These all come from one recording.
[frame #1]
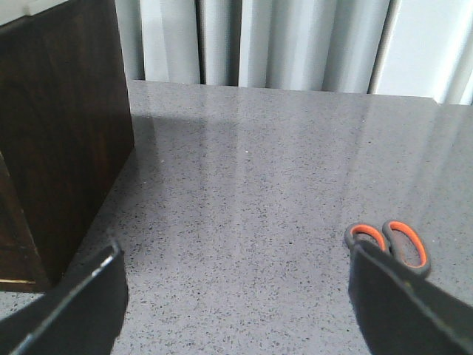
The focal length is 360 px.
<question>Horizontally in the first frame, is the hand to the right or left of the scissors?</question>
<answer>Left</answer>
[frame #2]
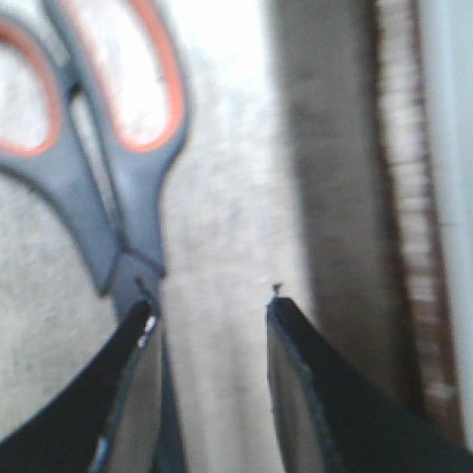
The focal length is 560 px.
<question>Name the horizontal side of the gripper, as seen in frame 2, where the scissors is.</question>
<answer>Left</answer>
